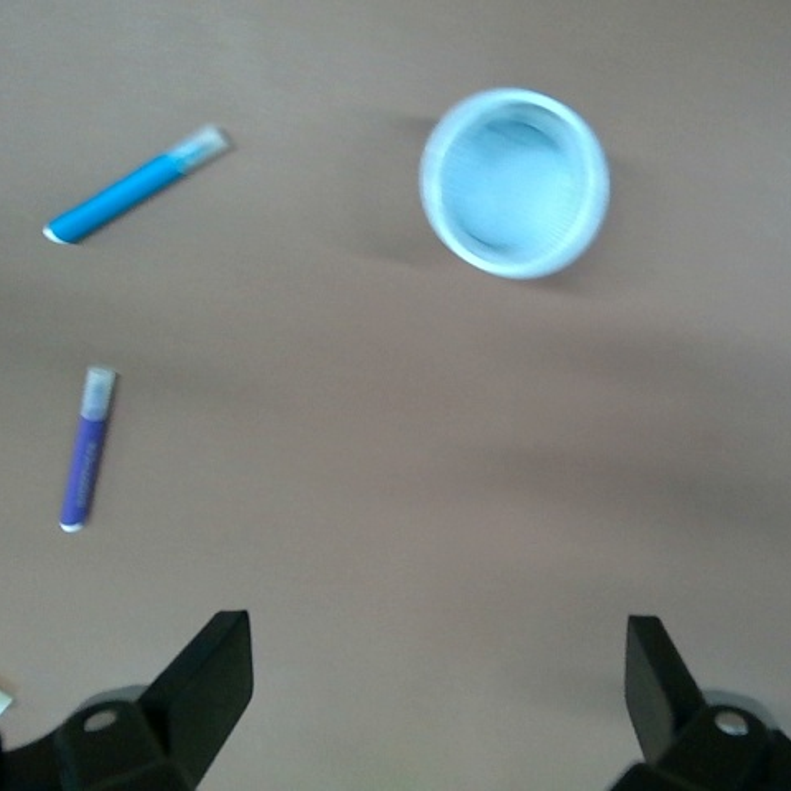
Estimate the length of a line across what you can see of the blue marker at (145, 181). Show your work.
Physical size: about 13.3 cm
Endpoints: (50, 240), (222, 134)
Apparent size = sqrt((222 - 50)^2 + (240 - 134)^2) = 202 px
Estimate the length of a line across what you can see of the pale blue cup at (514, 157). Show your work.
Physical size: about 9.1 cm
Endpoints: (514, 89), (514, 277)
Apparent size = 277 - 89 = 188 px
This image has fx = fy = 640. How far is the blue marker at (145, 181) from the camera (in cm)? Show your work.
Distance from the camera = focal length * physical size / apparent size = 640 * 13.3 / 202 = 42.1 cm
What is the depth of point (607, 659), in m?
0.528
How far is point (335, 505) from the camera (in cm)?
48.1
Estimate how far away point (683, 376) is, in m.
0.452
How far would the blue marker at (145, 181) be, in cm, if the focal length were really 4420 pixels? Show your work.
Distance from the camera = focal length * physical size / apparent size = 4420 * 13.3 / 202 = 291.0 cm
